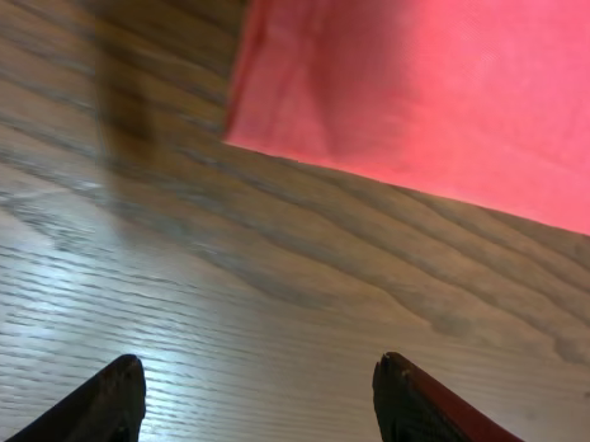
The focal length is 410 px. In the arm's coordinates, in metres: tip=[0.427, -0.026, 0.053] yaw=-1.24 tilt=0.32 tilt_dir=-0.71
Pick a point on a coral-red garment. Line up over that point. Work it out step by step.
Coral-red garment: at (481, 102)
Where the gripper would land: (212, 271)
Offset right in the image: about 0.106 m
Offset up in the image: about 0.061 m
Image right, in the arm's axes = (cos(yaw), sin(yaw)) = (cos(-1.24), sin(-1.24)) = (0.325, -0.946)
Image up, in the arm's axes = (-sin(yaw), cos(yaw)) = (0.946, 0.325)
Move = offset right * image right + offset up * image up = 0.106 * (0.325, -0.946) + 0.061 * (0.946, 0.325) = (0.092, -0.080) m
New position = tip + move = (0.427, -0.026) + (0.092, -0.080) = (0.519, -0.106) m
Length of the move = sqrt(0.092^2 + (-0.080)^2) = 0.122 m
Lined up to begin with (within 0.02 m)? 0.122 >= 0.02, so no
